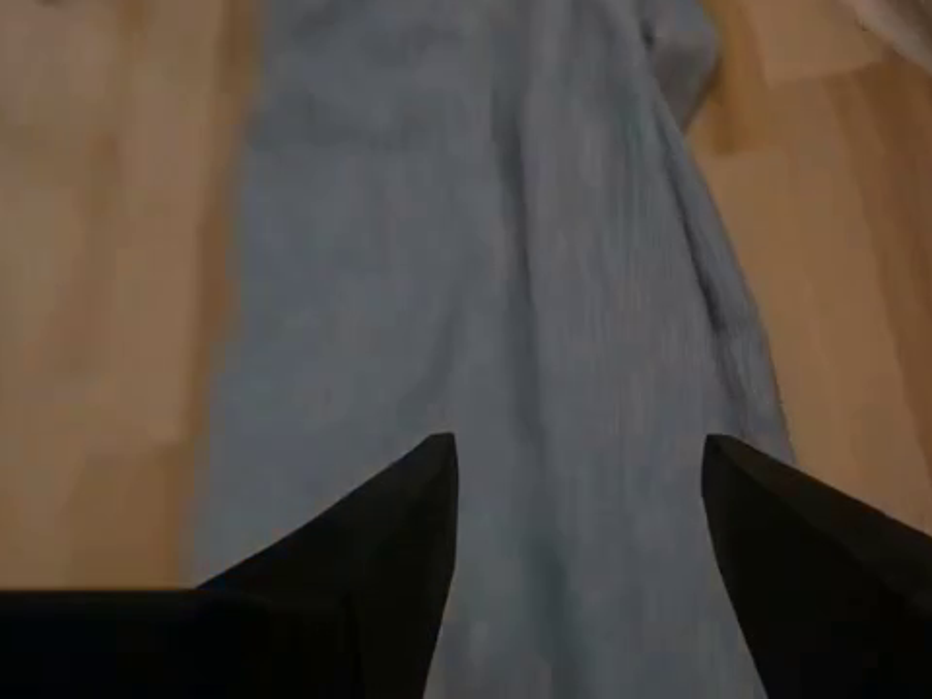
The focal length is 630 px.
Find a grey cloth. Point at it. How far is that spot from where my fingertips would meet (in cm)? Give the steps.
Where the fingertips would meet: at (585, 459), depth: about 10.9 cm
Grey cloth: at (496, 294), depth: about 23.1 cm
Ahead = object depth - fingertip depth = 23.1 - 10.9 = 12.2 cm
Right of the fingertips: about -2.1 cm
Down from the fingertips: about -4.0 cm
Total distance = sqrt(ahead^2 + right^2 + down^2) = sqrt(12.2^2 + (-2.1)^2 + (-4.0)^2) = 13.0 cm
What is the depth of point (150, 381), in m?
0.253
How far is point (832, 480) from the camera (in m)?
0.188
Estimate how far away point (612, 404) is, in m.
0.209
